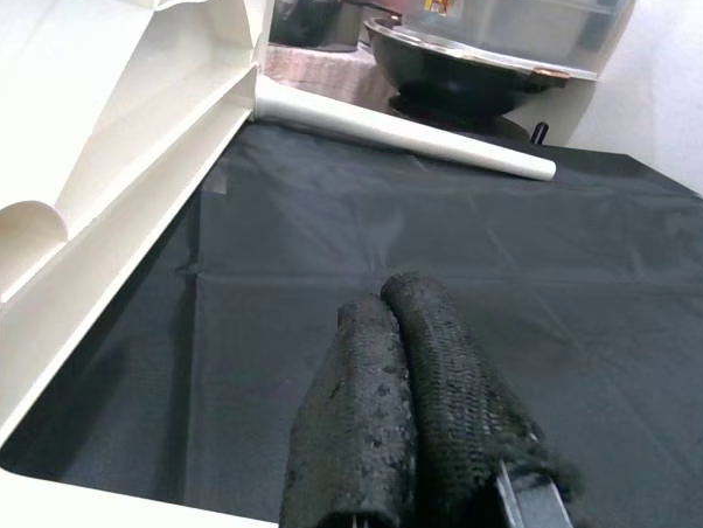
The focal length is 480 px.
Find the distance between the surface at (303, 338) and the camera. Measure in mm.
258 millimetres
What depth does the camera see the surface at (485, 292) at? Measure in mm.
335 millimetres
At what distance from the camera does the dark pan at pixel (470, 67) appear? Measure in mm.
742 millimetres
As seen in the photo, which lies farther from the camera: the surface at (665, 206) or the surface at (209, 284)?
The surface at (665, 206)
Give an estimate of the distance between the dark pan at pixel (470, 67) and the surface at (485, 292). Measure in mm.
530 millimetres
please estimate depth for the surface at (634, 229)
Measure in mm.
500 millimetres
